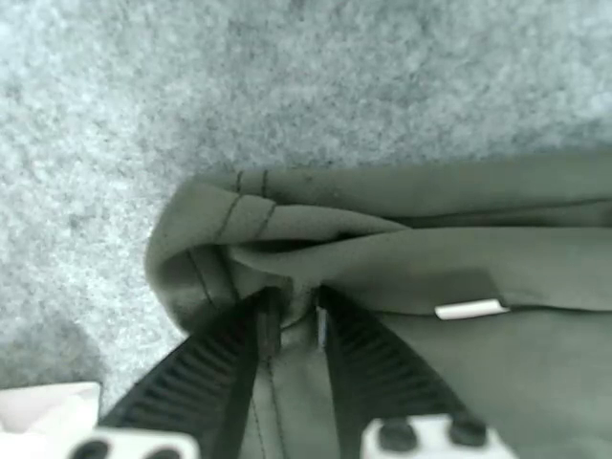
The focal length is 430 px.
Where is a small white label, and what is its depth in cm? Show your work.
Location: (469, 308)
Edges: (436, 314), (501, 305)
Size in pixels = sqrt((501 - 436)^2 + (314 - 305)^2) = 66 px
True size: about 1.8 cm
Distance = focal length * true size / size in pixels = 430 * 1.8 / 66 = 11.7 cm
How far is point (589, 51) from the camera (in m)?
0.11
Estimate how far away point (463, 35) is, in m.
0.11
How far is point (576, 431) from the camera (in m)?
0.13
